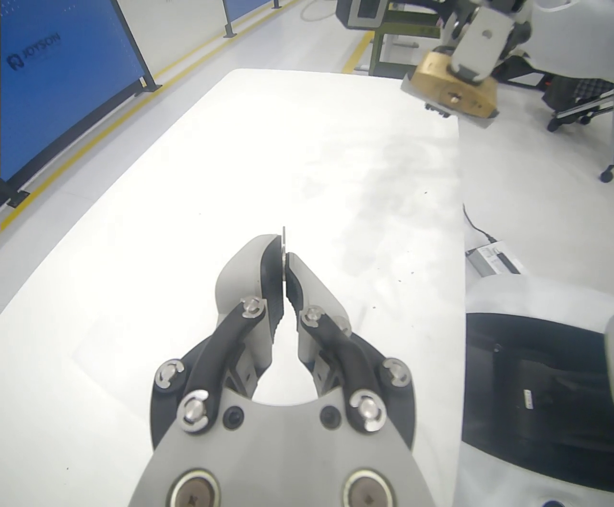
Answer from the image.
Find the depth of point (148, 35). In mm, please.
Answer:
around 1808 mm
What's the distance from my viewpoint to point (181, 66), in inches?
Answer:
around 85 in
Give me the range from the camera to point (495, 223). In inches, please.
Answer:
around 40 in
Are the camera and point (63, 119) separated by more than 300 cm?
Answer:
nope
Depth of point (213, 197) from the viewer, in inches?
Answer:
around 15 in
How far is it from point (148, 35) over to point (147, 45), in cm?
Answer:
around 8 cm
